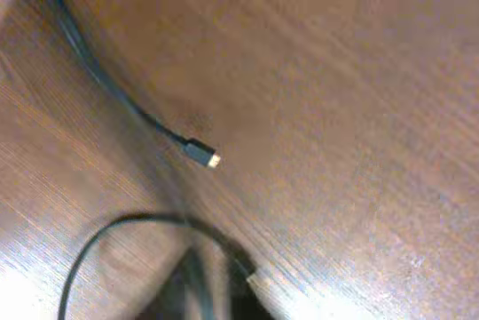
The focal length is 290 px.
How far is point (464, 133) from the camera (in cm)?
21.7
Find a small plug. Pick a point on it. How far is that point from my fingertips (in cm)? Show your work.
Where the fingertips would meet: pixel (210, 262), depth ≈ 9.5 cm
Small plug: pixel (198, 150), depth ≈ 23.6 cm
Ahead = object depth - fingertip depth = 23.6 - 9.5 = 14.1 cm
Right of the fingertips ≈ -1.2 cm
Down from the fingertips ≈ -4.2 cm
Total distance = √(ahead² + right² + down²) = √(14.1² + (-1.2)² + (-4.2)²) = 14.8 cm
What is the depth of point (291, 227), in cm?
24.4
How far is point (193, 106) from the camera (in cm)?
24.1
